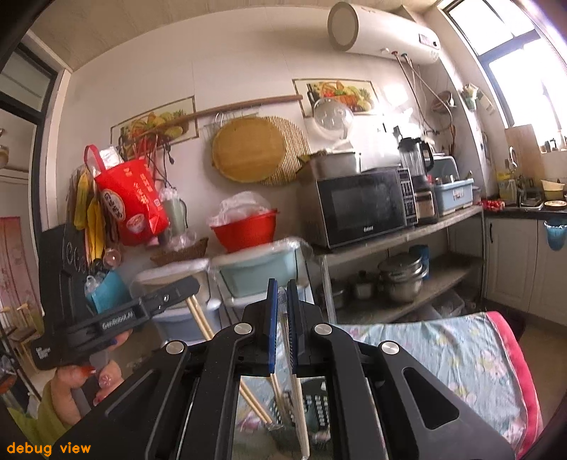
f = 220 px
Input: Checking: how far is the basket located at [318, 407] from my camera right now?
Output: ~28.1 cm.
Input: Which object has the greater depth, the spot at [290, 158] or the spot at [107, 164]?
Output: The spot at [290, 158].
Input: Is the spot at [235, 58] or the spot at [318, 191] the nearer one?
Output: The spot at [318, 191].
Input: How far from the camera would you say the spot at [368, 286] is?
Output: ~103.4 cm.
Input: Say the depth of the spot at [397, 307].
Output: ~88.2 cm.
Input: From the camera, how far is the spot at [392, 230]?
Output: ~83.5 cm.
